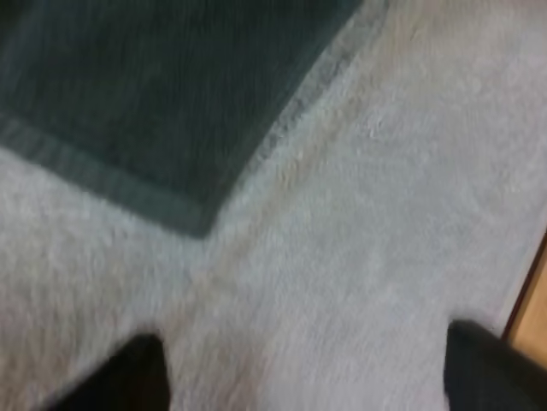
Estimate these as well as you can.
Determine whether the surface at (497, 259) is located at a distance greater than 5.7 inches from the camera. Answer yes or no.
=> yes
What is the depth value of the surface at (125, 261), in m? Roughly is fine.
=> Estimated at 0.24 meters.
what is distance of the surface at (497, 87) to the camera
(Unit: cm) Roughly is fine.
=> Approximately 35 centimeters.
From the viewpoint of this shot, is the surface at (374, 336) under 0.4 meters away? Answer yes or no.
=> yes
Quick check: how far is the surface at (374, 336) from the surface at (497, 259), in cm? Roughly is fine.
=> Roughly 10 centimeters in a straight line.
